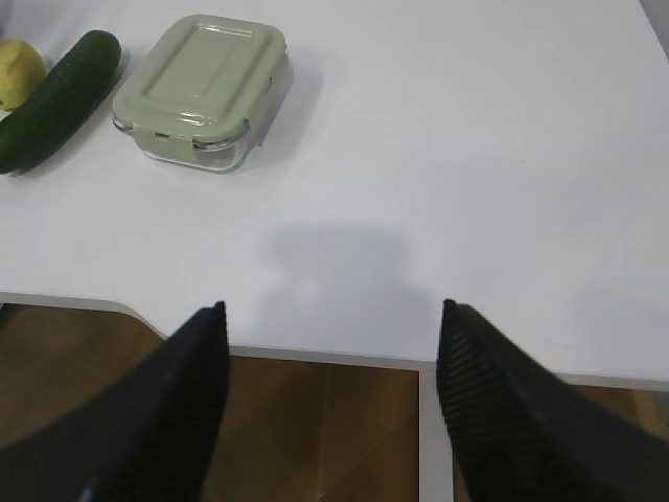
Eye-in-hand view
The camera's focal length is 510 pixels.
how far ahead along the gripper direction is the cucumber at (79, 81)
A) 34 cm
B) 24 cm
A

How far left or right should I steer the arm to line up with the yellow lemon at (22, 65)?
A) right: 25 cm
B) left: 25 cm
B

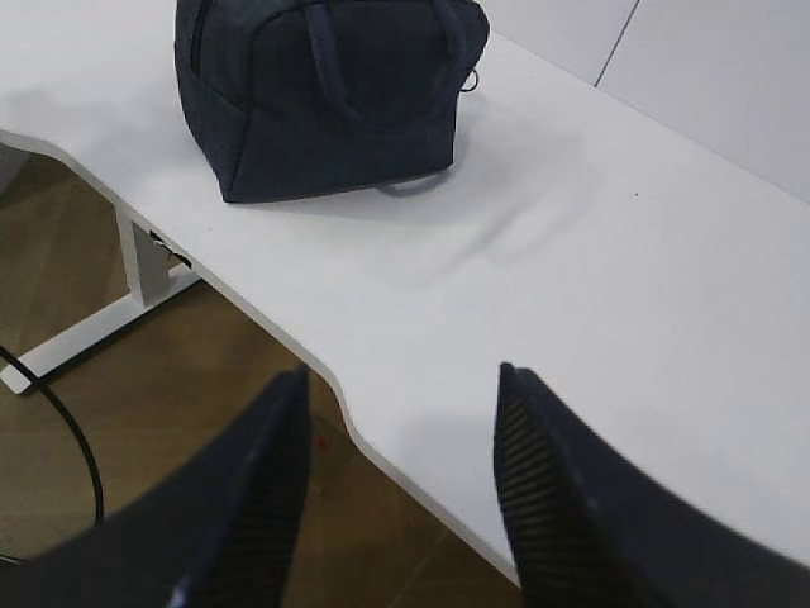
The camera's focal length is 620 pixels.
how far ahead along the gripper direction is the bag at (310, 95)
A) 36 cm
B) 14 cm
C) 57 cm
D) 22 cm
A

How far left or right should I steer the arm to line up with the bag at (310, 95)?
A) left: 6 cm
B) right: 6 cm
A

